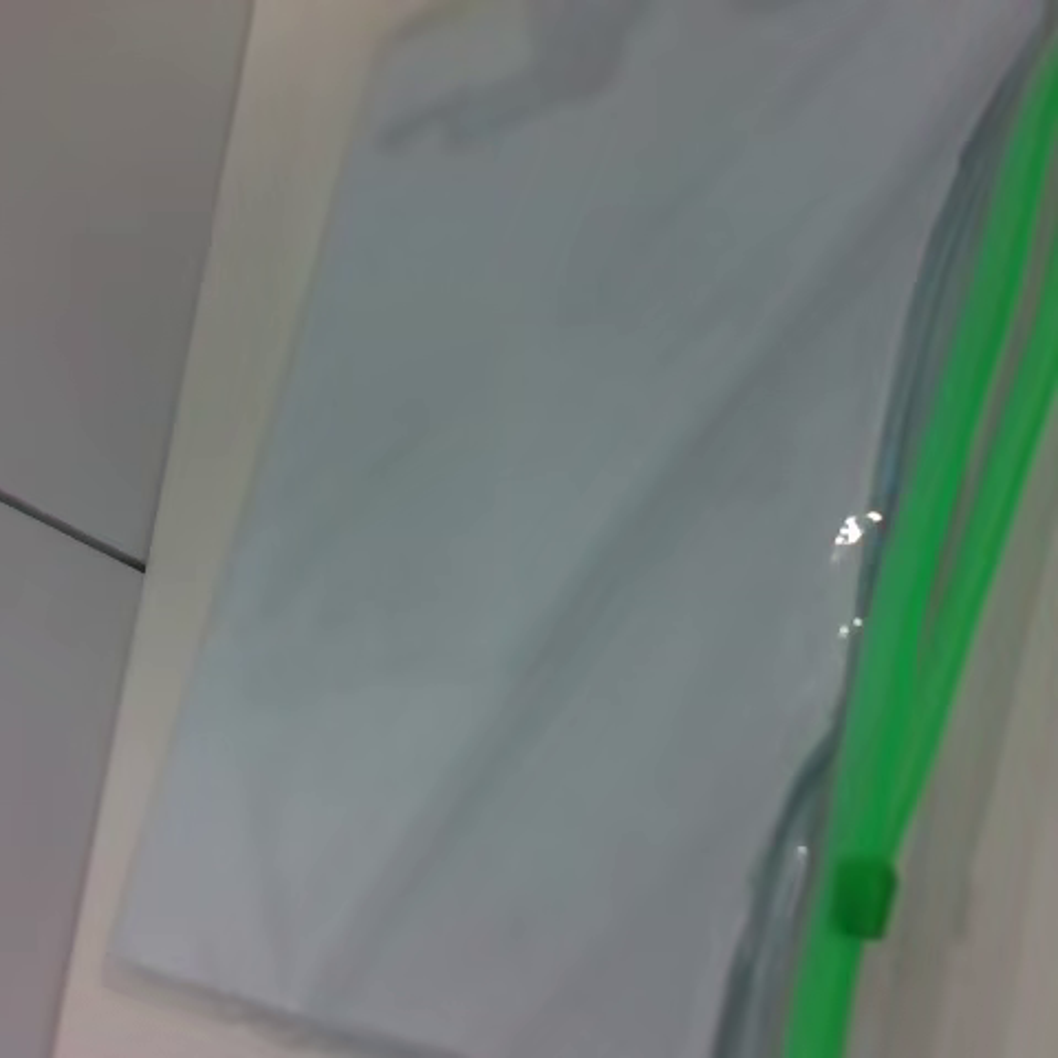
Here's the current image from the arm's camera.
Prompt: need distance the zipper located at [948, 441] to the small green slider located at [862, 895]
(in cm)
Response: About 9.5 centimetres, straight-line.

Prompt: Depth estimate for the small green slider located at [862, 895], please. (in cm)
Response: About 25.7 centimetres.

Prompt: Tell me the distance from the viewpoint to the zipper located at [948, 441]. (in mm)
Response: I'd say 280 millimetres.

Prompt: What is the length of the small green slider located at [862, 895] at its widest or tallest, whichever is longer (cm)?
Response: 1.5 centimetres or so.

